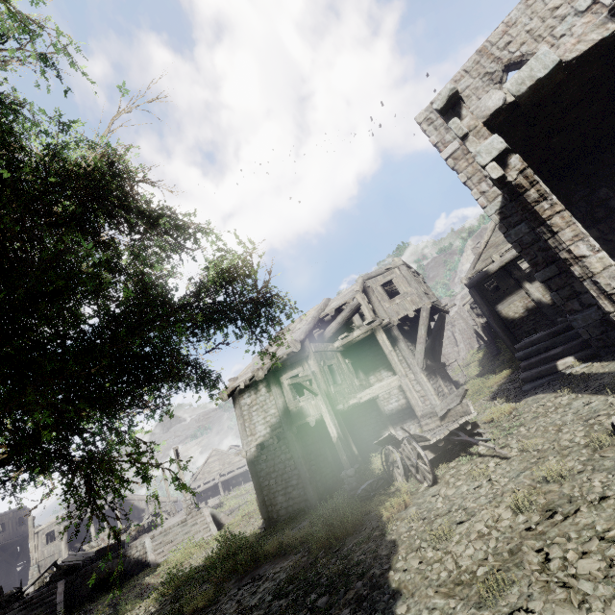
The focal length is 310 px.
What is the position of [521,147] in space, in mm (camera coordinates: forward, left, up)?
(7402, -5147, 3852)

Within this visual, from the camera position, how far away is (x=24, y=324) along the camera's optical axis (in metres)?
3.28

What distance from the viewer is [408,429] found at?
15250mm

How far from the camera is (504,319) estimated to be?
20.4 metres

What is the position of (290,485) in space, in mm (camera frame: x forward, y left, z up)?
(12859, 703, -7454)

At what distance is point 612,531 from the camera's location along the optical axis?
331 centimetres

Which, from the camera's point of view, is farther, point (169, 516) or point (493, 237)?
point (169, 516)

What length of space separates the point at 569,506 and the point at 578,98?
791 cm

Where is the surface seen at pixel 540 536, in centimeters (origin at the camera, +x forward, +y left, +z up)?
(388, -294, -289)

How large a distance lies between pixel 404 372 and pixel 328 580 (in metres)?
9.06

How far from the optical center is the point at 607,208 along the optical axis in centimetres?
891

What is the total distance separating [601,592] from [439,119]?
45.9 ft

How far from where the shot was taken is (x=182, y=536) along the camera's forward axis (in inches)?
785

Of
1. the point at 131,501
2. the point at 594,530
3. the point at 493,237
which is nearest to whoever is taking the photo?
the point at 594,530

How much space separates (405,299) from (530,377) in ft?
21.9

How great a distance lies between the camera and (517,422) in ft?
27.0

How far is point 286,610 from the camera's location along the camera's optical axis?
542cm

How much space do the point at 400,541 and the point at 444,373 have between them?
15.1 metres

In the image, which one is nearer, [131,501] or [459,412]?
[459,412]

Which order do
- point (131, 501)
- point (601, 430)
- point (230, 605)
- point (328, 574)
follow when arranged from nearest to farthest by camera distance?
point (601, 430), point (328, 574), point (230, 605), point (131, 501)

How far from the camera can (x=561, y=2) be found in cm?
943

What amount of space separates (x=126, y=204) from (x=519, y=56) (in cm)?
1313

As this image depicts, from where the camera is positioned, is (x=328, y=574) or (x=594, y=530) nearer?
(x=594, y=530)
